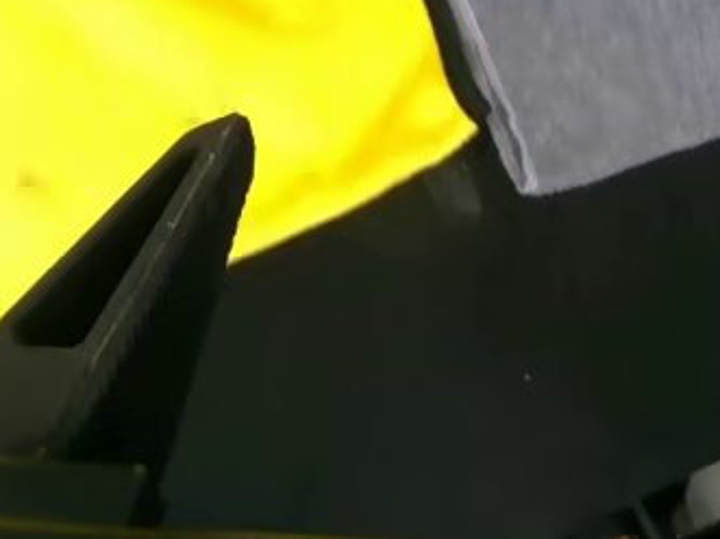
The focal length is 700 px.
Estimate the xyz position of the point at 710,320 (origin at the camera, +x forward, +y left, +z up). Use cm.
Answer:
(32.8, -17.2, -2.6)

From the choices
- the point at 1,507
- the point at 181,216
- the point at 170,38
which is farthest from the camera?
the point at 170,38

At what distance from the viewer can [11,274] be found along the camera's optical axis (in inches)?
11.96

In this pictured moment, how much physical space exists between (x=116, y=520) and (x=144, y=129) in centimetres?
25.6

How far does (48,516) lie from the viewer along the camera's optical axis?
66mm

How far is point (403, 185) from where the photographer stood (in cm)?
31.6

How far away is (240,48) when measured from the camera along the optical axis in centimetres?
29.5

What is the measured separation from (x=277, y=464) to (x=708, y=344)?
0.213 meters

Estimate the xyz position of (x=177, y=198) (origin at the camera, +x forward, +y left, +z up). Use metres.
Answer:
(0.105, 0.026, 0.010)

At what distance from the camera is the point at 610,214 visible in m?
0.321

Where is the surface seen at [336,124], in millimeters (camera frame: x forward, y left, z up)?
(302, 9, 62)

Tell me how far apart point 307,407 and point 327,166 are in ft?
0.357

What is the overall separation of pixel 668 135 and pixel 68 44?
26.3 centimetres

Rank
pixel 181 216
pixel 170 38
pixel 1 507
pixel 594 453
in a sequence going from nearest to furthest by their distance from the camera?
pixel 1 507
pixel 181 216
pixel 170 38
pixel 594 453

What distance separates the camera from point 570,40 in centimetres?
30.3

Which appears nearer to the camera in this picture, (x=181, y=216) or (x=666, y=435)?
(x=181, y=216)

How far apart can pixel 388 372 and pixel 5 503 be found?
0.264 meters

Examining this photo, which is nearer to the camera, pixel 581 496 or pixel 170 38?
pixel 170 38

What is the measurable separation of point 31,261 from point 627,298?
26.1 cm

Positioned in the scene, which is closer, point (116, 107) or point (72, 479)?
point (72, 479)

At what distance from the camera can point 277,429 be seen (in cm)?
32.7

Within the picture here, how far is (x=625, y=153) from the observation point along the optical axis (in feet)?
1.024

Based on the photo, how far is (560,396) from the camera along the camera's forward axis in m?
0.329
